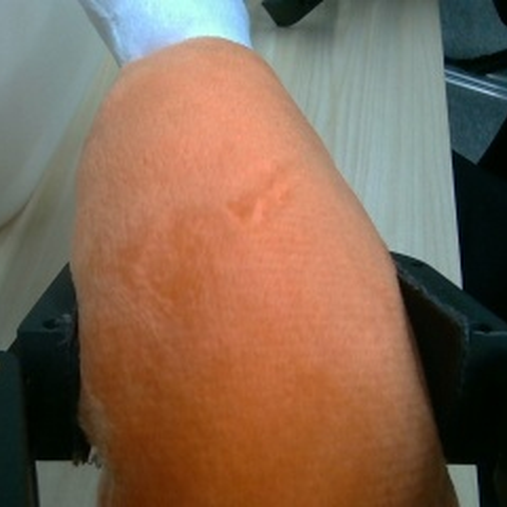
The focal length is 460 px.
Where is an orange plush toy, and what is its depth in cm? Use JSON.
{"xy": [256, 406], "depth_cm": 6.2}
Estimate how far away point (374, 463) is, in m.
0.061
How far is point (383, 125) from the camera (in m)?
0.252
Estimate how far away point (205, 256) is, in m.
0.070
